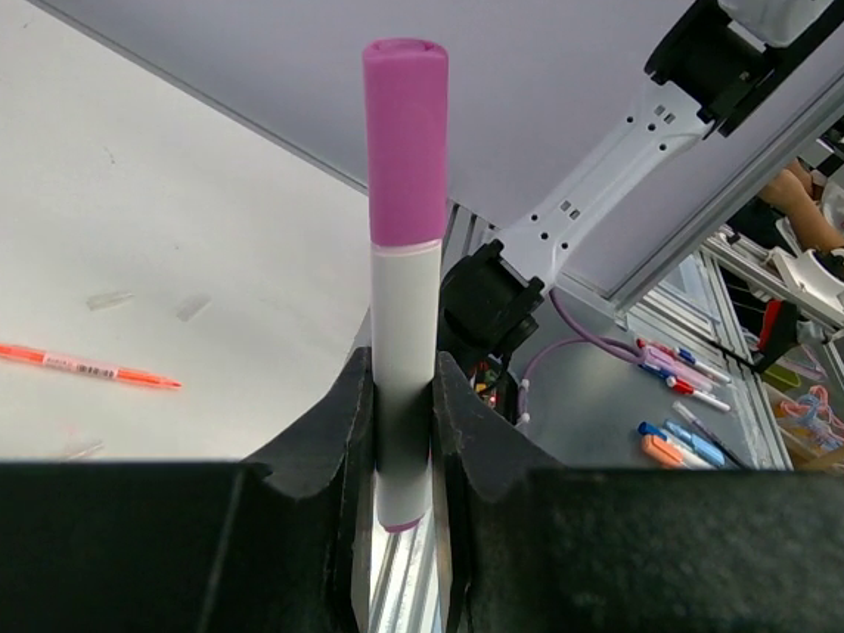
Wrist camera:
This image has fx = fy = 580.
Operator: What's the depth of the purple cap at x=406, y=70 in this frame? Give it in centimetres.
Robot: Depth: 7.6 centimetres.
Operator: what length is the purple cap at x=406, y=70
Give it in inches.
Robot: About 1.2 inches.
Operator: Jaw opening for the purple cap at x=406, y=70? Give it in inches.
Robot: 0.4 inches wide.
